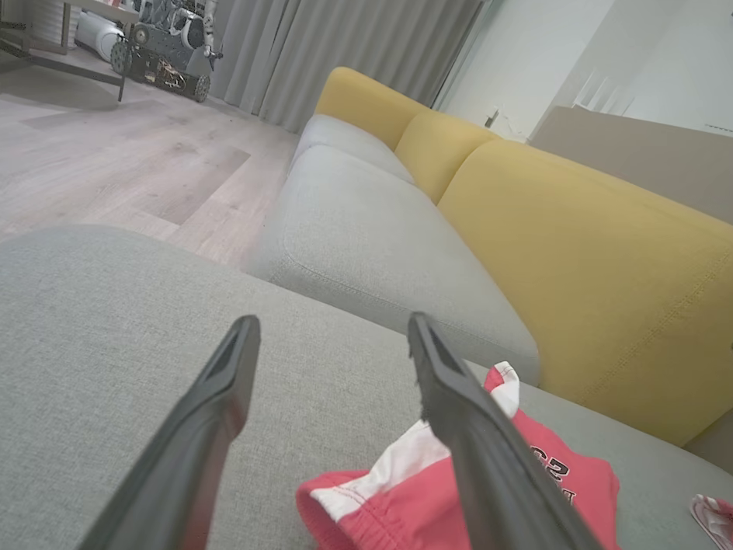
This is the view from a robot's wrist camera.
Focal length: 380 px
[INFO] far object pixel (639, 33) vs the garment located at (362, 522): pixel (639, 33)
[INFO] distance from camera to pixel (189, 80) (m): 2.8
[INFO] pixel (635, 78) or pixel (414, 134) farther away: pixel (414, 134)
